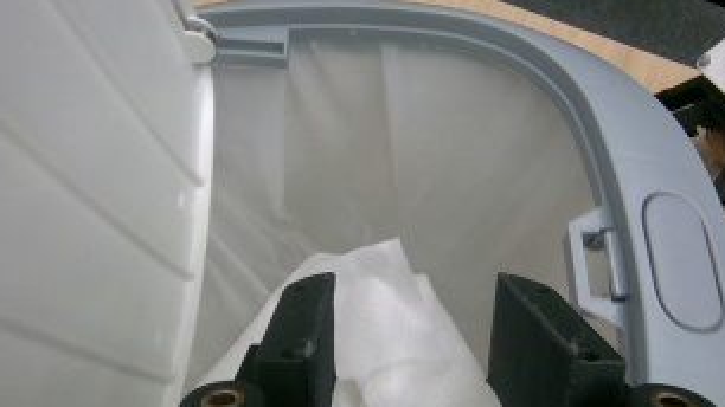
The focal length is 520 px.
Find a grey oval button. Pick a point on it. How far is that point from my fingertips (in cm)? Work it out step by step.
Where the fingertips would meet: at (413, 315), depth ~ 11.4 cm
Grey oval button: at (685, 275), depth ~ 14.0 cm
Ahead = object depth - fingertip depth = 14.0 - 11.4 = 2.6 cm
Right of the fingertips ~ 7.7 cm
Down from the fingertips ~ -0.9 cm
Straight-line distance = sqrt(ahead**2 + right**2 + down**2) = sqrt(2.6**2 + 7.7**2 + (-0.9)**2) = 8.2 cm
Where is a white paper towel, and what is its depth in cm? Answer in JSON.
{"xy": [413, 393], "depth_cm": 20.3}
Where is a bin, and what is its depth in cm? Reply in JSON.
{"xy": [117, 178], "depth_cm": 12.7}
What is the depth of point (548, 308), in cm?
9.0
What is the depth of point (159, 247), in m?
0.146
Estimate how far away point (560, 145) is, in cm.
17.5
